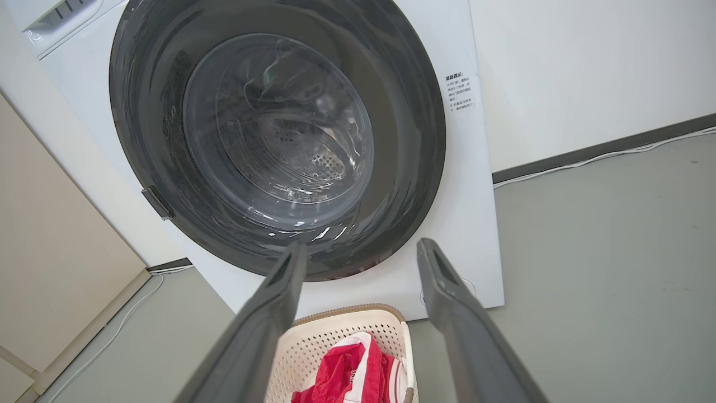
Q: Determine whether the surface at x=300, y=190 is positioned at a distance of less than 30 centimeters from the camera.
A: no
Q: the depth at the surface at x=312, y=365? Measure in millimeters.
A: 561 millimeters
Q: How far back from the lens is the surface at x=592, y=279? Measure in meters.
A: 0.552 meters
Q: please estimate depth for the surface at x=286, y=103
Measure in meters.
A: 0.418 meters
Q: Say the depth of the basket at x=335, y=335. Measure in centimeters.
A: 53.8 centimeters
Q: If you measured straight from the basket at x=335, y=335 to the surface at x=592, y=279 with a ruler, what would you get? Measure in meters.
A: 0.532 meters
